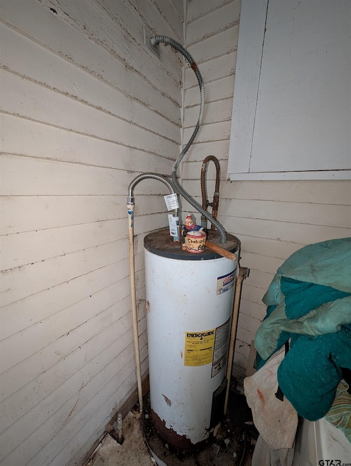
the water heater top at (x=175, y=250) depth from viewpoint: 45.6 in
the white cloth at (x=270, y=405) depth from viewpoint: 39.3 in
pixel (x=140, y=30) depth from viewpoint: 51.9 in
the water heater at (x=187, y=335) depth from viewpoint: 47.6 in
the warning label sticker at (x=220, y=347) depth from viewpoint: 51.5 in
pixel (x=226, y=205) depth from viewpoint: 64.9 in
